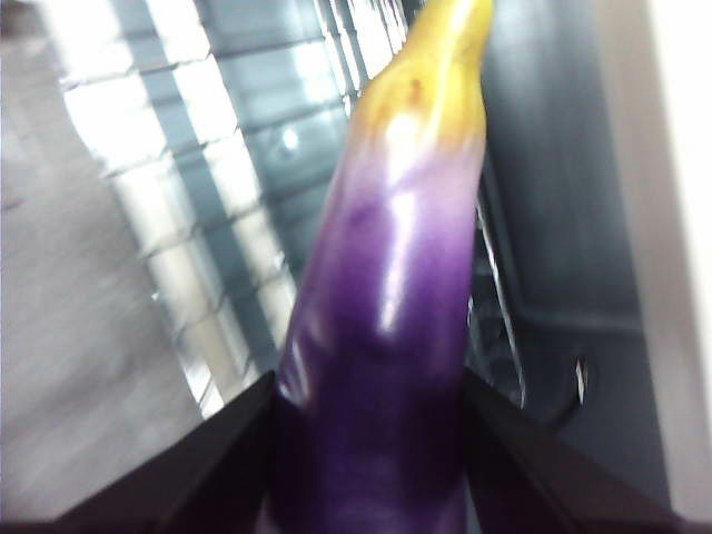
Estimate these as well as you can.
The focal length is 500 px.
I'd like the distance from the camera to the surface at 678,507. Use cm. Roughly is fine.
Approx. 31 cm
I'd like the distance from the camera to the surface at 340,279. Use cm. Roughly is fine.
Approx. 11 cm
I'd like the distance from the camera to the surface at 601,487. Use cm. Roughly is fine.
Approx. 7 cm
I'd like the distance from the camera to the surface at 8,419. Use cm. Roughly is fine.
Approx. 18 cm
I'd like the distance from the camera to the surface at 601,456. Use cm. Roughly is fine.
Approx. 33 cm
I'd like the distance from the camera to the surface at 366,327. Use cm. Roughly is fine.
Approx. 10 cm
